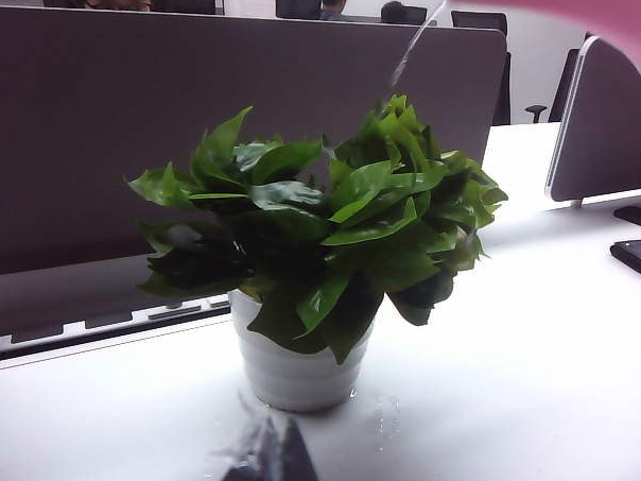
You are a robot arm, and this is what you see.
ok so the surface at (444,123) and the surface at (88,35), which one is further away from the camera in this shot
the surface at (444,123)
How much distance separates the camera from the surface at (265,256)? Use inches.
12.8 inches
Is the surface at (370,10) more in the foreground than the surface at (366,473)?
nope
